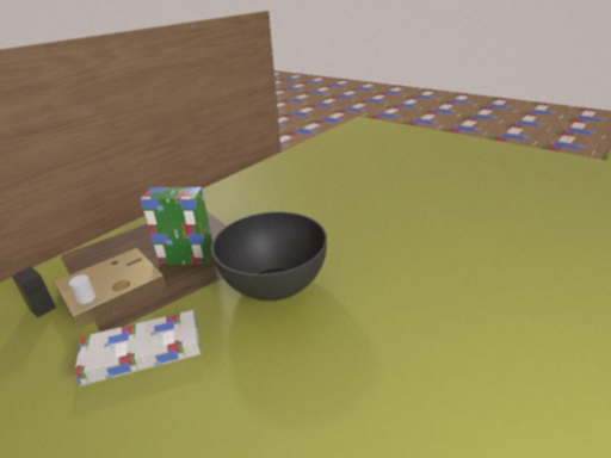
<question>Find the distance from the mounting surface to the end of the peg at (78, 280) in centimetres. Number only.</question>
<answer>3</answer>
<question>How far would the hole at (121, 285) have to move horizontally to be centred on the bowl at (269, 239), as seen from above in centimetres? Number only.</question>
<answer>21</answer>
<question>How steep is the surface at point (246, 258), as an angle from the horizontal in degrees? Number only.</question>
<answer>51</answer>
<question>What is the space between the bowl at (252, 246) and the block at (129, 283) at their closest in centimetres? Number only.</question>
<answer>9</answer>
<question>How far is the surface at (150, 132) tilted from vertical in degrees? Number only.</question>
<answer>0</answer>
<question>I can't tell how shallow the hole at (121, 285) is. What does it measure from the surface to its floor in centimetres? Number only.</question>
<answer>1</answer>
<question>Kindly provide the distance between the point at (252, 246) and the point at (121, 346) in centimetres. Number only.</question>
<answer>23</answer>
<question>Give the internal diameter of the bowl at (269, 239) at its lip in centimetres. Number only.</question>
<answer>15</answer>
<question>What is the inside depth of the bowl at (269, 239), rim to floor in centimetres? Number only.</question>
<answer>7</answer>
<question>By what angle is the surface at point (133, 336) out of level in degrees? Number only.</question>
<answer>0</answer>
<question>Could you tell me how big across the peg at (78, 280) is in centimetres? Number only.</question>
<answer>2</answer>
